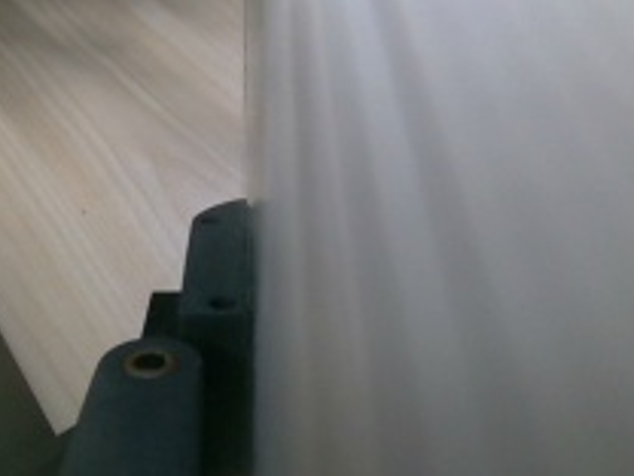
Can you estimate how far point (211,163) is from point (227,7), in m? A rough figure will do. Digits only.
0.08

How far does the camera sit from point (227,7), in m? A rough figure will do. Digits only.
0.27

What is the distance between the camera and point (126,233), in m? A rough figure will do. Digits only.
0.22

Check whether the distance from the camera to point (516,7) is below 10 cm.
no

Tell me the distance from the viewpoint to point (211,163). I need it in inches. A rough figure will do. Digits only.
9

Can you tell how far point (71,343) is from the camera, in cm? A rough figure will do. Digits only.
19

